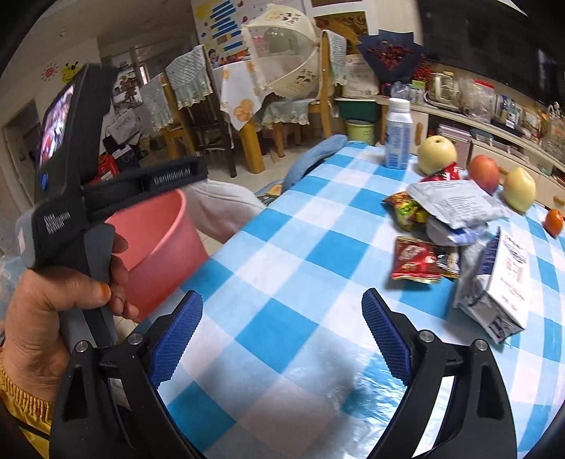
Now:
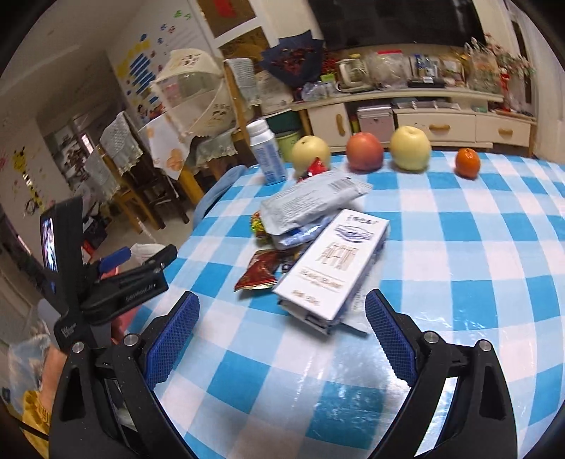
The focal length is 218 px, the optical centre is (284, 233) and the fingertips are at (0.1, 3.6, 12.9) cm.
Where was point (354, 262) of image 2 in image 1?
[524, 280]
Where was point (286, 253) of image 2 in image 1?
[440, 249]
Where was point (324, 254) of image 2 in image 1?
[507, 265]
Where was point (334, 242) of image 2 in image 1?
[508, 256]
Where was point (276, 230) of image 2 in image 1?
[450, 223]
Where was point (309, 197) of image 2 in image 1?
[472, 201]
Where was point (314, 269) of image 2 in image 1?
[506, 278]
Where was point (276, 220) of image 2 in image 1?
[445, 211]
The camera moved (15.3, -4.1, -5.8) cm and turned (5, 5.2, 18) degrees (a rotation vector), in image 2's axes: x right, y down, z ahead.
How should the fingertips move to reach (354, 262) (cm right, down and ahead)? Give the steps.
Match in image 1: (524, 280)
Lens distortion: too large to triangulate
Depth ≈ 17.4 cm
Right of the camera ≈ 5.9 cm
Down from the camera ≈ 2.4 cm
Offset = (right, down, depth) - fingertips = (5.9, 2.4, 17.4) - (0.1, 3.6, 12.9) = (5.8, -1.2, 4.5) cm
Between the fingers? no
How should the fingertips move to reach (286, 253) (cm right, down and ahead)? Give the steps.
Match in image 1: (440, 249)
Lens distortion: too large to triangulate
Depth ≈ 27.0 cm
Right of the camera = (x - centre x) × depth / focal length = (286 - 284) × 27.0 / 218 = 0.2 cm
Down from the camera = (y - centre y) × depth / focal length = (253 - 233) × 27.0 / 218 = 2.5 cm
Offset = (right, down, depth) - fingertips = (0.2, 2.5, 27.0) - (0.1, 3.6, 12.9) = (0.1, -1.1, 14.1) cm
Between the fingers? no
